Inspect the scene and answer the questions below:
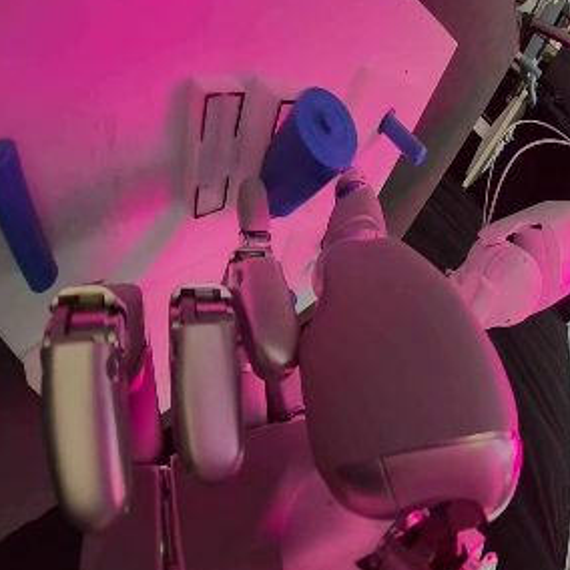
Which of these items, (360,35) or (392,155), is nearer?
(360,35)

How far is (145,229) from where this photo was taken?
0.129m

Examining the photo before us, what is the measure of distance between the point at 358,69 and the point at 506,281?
0.275m

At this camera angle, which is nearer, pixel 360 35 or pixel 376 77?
pixel 360 35

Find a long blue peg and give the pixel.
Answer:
(17, 211)

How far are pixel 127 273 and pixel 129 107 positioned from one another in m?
0.078

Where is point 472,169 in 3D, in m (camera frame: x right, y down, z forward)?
(1.262, -0.613, 1.468)

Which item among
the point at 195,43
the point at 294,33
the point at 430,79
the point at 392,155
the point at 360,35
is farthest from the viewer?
the point at 392,155

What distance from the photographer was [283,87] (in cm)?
11.4

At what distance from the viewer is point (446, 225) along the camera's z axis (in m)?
1.581

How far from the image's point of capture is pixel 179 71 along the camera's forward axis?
0.088 meters

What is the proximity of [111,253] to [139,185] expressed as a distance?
0.034 metres

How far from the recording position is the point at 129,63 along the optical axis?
73mm

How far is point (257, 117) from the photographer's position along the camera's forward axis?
11.1cm

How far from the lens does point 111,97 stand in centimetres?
7.7

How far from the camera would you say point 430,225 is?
1528mm

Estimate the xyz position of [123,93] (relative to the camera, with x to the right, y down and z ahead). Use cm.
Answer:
(-6.0, -5.5, 7.9)

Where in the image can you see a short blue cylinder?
(308, 147)

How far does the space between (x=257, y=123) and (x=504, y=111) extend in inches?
65.39
